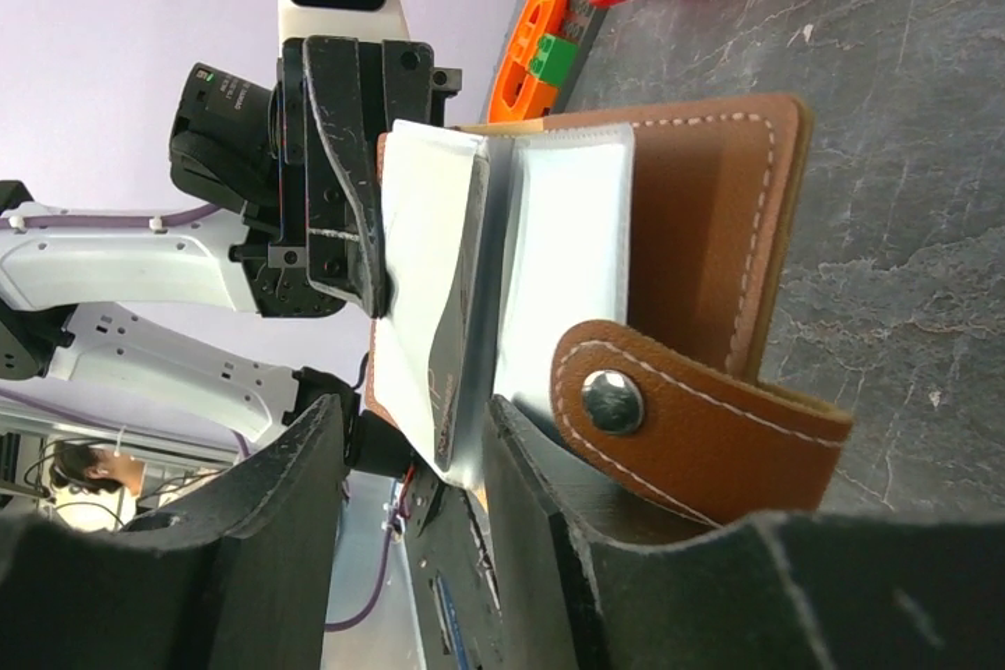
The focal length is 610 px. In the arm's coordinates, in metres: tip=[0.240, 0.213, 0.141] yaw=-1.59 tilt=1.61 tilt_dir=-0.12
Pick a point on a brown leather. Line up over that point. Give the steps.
Brown leather: at (732, 452)
Spot straight below the gripper: (833, 504)
Offset right in the picture ≈ 0.056 m, after correcting for the viewing angle (in raw pixels, the point is left of the landing spot)
Offset up in the picture ≈ -0.042 m, after correcting for the viewing angle (in raw pixels, the point is above the landing spot)
Picture right, in the arm's axes = (cos(yaw), sin(yaw)) = (cos(-1.59), sin(-1.59)) = (-0.019, -1.000)
Picture up, in the arm's axes = (-sin(yaw), cos(yaw)) = (1.000, -0.019)
Move = offset right × picture right + offset up × picture up = 0.056 × (-0.019, -1.000) + (-0.042) × (1.000, -0.019) = (-0.043, -0.055) m
Target = tip + move = (0.240, 0.213) + (-0.043, -0.055) = (0.197, 0.158) m
Distance to move = √((-0.043)² + (-0.055)²) = 0.070 m
Lined up before moving (within 0.02 m)? 0.070 ≥ 0.02, so no
